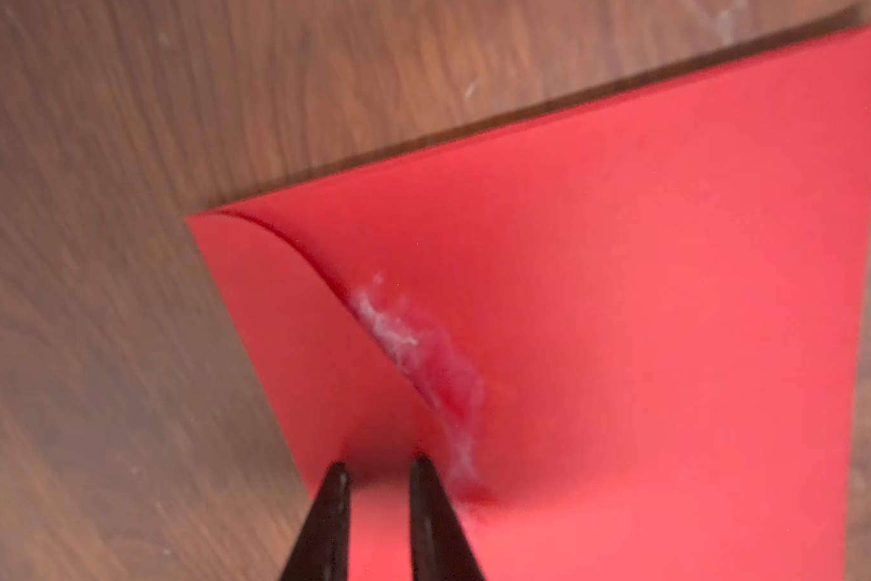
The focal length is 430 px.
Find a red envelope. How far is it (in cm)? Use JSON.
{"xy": [642, 333], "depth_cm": 7.6}
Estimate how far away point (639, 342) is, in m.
0.08
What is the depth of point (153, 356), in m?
0.10
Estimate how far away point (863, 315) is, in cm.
7.5
